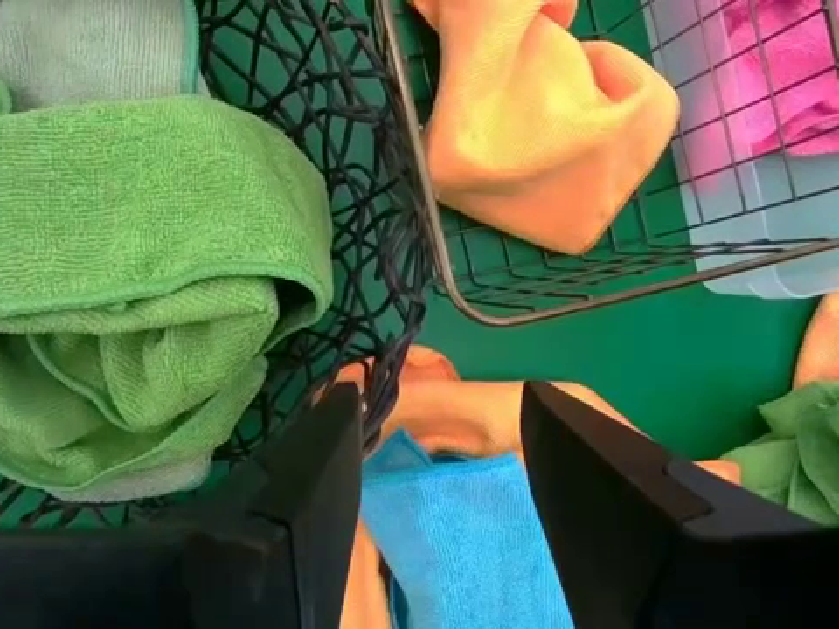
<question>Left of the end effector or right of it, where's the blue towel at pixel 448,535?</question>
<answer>right</answer>
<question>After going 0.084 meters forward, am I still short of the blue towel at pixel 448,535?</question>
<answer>Yep</answer>
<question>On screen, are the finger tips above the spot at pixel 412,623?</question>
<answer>Yep</answer>
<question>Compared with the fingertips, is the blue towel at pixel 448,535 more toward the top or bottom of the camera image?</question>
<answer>Bottom</answer>
